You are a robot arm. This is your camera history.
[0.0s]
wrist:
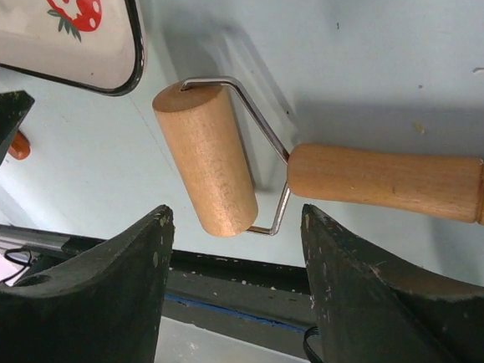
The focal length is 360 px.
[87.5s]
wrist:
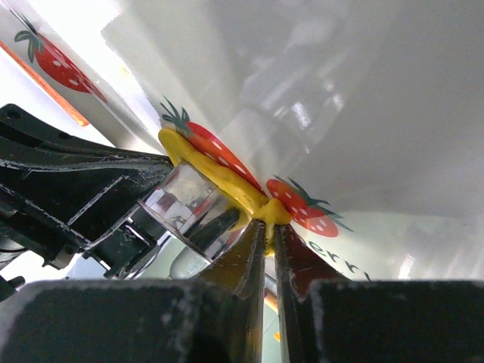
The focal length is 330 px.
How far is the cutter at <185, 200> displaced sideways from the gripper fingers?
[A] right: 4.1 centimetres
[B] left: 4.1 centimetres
[B]
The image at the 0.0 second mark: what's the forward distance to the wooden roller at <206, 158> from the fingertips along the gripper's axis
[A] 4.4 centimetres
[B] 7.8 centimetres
[A]
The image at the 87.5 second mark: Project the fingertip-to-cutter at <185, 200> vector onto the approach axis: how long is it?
1.0 centimetres
